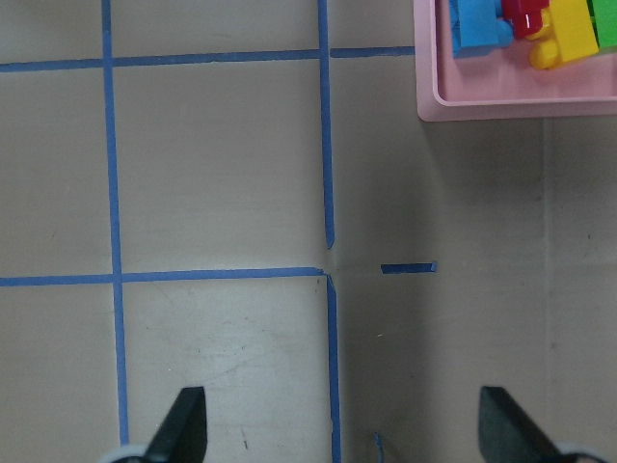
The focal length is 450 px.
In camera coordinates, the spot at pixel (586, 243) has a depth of 49.2 centimeters.
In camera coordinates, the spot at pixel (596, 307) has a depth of 49.4 centimeters.
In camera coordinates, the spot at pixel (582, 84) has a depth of 48.5 centimeters.
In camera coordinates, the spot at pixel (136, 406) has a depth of 50.8 centimeters.
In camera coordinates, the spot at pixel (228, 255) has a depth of 50.1 centimeters.
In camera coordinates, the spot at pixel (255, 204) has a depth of 49.9 centimeters.
